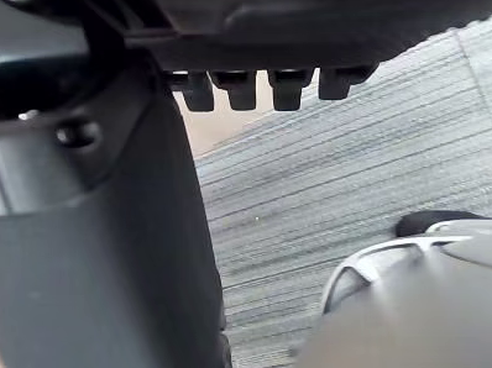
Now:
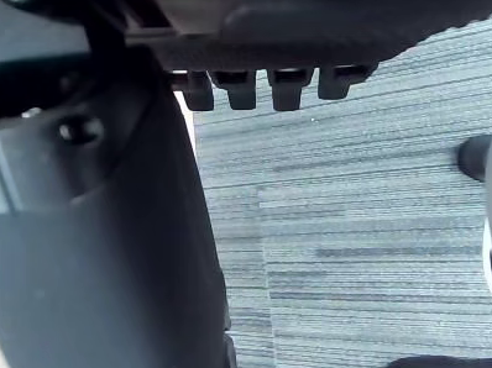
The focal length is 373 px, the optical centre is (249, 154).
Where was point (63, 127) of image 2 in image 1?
on the gripper
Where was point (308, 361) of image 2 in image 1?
out of view
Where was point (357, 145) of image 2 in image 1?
[304, 238]
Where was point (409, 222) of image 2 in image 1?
hidden
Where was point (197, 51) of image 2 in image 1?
on the gripper
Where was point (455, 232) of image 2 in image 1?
hidden
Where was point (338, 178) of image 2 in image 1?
[292, 274]
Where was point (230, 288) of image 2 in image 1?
out of view
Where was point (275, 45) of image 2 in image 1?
on the gripper
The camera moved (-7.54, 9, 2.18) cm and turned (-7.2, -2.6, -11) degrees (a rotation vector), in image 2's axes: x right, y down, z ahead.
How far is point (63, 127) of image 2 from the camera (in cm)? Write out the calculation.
Same point in image 1: it moves with the camera, so can't triangulate
Depth by eye ≈ 4.8 cm
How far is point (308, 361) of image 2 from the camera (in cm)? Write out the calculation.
Same point in image 1: out of view, so can't triangulate
Depth by eye ≈ 60.5 cm
